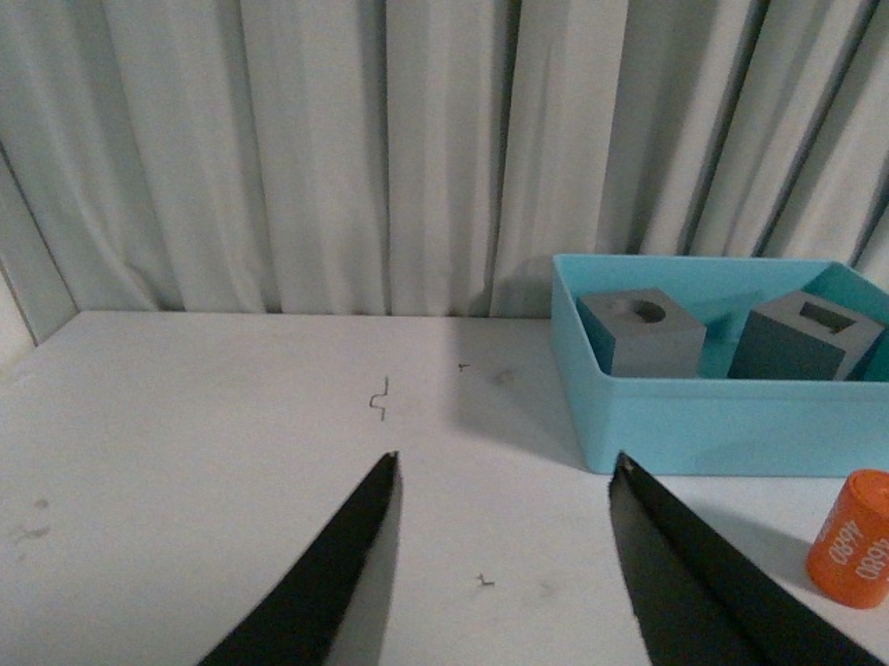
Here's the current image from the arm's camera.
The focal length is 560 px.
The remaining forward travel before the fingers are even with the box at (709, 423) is 25.4 cm.
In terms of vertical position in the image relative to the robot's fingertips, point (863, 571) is further down.
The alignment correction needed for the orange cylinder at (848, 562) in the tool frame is 24.4 cm to the right and 22.3 cm down.
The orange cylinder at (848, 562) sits 36.4 cm from the gripper's fingertips.
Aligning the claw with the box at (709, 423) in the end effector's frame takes 19.3 cm to the right and 19.5 cm down.
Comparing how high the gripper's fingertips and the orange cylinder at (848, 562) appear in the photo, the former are higher.
